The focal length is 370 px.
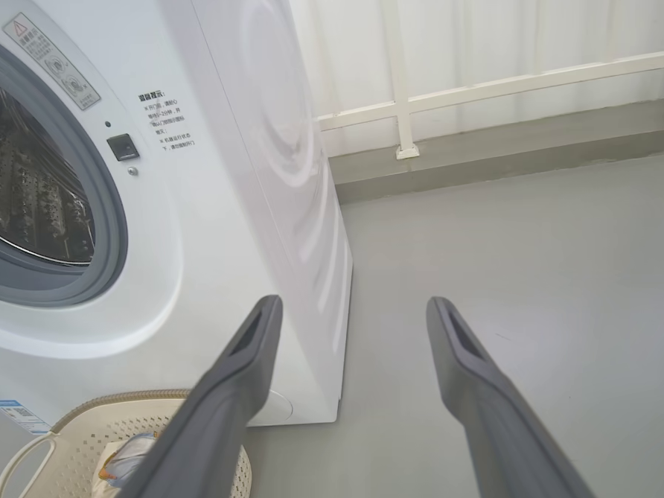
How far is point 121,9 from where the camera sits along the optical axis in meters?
0.27

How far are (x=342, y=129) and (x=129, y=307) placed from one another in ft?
3.28

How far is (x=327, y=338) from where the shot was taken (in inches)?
22.06

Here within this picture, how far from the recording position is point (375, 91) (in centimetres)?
117.5

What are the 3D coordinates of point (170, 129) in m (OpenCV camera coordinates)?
(-0.133, -0.098, 0.310)

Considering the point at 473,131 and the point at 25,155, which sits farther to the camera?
the point at 473,131

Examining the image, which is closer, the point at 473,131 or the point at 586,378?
the point at 586,378

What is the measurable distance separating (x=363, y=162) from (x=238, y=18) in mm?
909

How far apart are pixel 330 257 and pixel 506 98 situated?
962mm

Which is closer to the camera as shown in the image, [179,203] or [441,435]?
[179,203]

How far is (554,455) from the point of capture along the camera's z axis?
0.06 metres

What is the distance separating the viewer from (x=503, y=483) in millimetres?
57

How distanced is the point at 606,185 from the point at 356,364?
2.653ft

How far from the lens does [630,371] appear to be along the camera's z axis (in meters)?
0.51

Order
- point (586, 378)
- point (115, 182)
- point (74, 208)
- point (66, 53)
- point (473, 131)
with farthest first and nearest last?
point (473, 131) → point (74, 208) → point (586, 378) → point (115, 182) → point (66, 53)

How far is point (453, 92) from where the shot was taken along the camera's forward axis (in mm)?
1128

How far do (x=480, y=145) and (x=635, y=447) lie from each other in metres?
0.95

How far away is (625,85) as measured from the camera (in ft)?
3.76

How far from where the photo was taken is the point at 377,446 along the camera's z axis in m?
0.51

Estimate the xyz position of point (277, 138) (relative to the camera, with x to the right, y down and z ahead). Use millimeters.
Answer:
(-67, -134, 460)

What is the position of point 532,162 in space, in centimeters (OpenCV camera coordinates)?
(58.0, -25.1, 105.9)

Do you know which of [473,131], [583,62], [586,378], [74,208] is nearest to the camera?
[586,378]

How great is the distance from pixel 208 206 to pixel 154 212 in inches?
2.87
